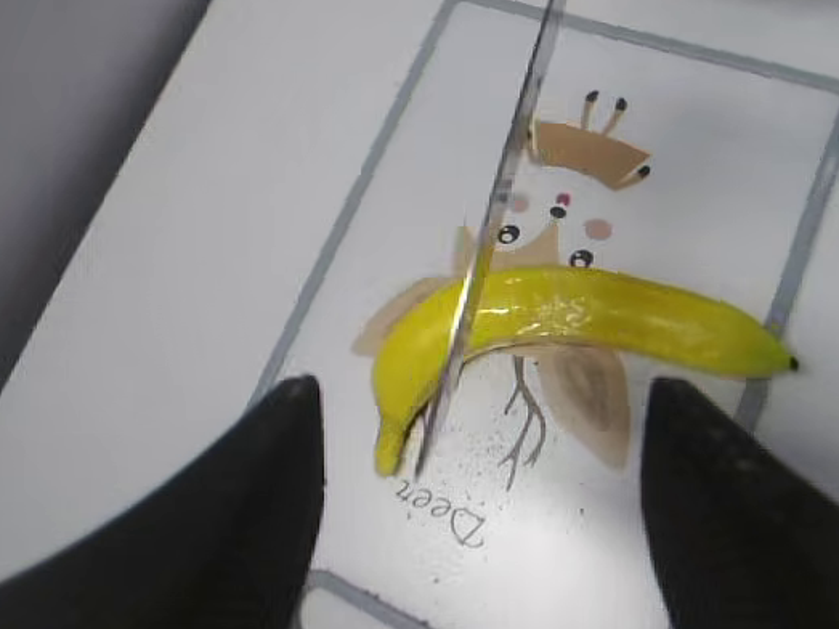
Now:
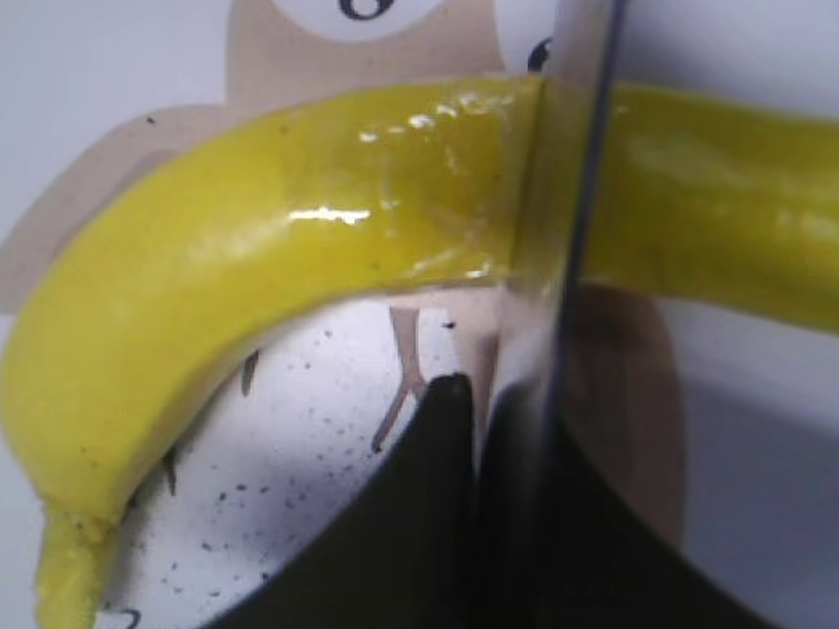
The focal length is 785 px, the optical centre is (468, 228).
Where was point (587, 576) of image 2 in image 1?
on the gripper
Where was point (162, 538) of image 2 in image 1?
[418, 446]
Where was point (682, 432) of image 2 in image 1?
[628, 410]
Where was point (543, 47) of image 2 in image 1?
[574, 254]
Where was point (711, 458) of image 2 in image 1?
[640, 421]
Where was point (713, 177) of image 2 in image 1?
[620, 301]
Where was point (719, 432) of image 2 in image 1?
[643, 411]
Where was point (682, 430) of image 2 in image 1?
[628, 409]
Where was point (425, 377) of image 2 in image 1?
[526, 385]
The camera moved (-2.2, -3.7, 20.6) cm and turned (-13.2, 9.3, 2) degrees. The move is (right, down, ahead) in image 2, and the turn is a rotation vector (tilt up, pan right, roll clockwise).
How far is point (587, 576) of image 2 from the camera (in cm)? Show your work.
In image 1: it moves with the camera, so can't triangulate
Depth by eye: about 7.0 cm
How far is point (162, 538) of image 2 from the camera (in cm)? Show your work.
In image 1: (418, 446)
Lens distortion: small
With the camera's turn undone = (418, 446) rotated by (13.2, -9.3, -2) degrees = (296, 266)
Parallax in y = 266 - 538 = -272 px
Pixels from centre = 266 - 228 = 38 px
Depth = (focal length * move down - pixels from centre * move ahead) / parallax = (785 * (-3.7) - 38 * 20.6) / (-272) = (-2904.5 - 782.8) / (-272) = -3687.3 / (-272) = 13.6 cm
